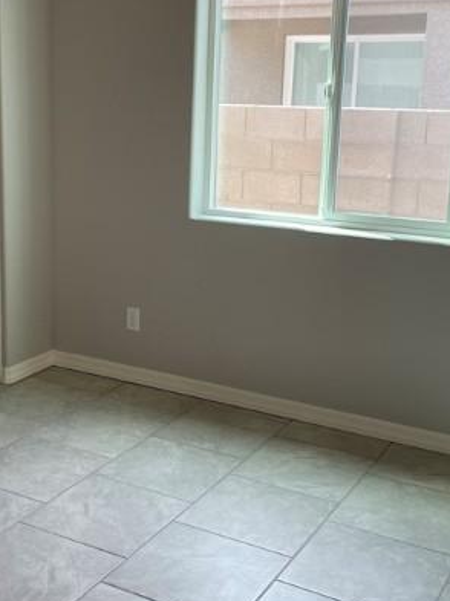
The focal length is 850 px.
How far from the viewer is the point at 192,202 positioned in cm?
406

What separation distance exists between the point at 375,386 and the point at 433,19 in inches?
61.4

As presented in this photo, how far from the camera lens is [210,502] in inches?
126

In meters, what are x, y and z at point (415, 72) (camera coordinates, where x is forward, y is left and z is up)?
(3.57, -0.78, 0.94)

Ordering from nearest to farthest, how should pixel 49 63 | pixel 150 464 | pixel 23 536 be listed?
pixel 23 536 < pixel 150 464 < pixel 49 63

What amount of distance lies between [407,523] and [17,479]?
1.46 meters

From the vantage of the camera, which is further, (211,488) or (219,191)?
(219,191)

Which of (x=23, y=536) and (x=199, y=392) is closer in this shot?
(x=23, y=536)

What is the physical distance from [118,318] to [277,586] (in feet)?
6.45

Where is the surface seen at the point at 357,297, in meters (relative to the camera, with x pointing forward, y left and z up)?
(3.78, -0.57, 0.01)

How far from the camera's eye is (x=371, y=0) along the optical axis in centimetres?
361

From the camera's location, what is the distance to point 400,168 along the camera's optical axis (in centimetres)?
368

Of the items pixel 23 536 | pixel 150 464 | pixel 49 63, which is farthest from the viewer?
pixel 49 63

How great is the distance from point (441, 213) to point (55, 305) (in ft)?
6.69

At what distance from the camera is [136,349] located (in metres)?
4.37

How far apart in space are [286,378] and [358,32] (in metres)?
1.57

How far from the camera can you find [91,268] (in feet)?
14.4

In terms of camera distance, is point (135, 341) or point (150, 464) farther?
point (135, 341)

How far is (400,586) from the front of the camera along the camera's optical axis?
2.78 m

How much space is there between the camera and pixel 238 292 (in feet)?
13.3

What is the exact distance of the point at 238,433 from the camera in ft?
12.6

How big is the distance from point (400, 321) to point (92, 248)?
160cm

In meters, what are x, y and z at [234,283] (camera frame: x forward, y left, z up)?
(4.04, -0.04, 0.08)
